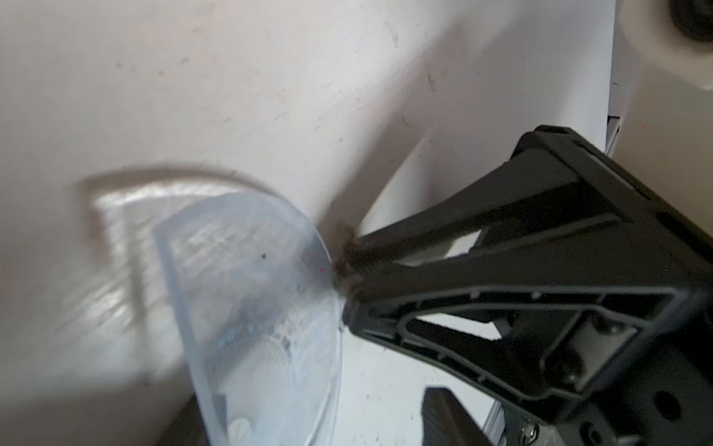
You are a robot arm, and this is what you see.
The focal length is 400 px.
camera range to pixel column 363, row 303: 114mm.
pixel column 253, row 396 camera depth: 110mm.
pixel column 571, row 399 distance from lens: 134mm.
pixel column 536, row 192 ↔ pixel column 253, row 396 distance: 100mm.
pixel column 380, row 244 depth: 126mm.
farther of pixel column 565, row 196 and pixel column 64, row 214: Pixel column 565, row 196.
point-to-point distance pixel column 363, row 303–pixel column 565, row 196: 74mm.
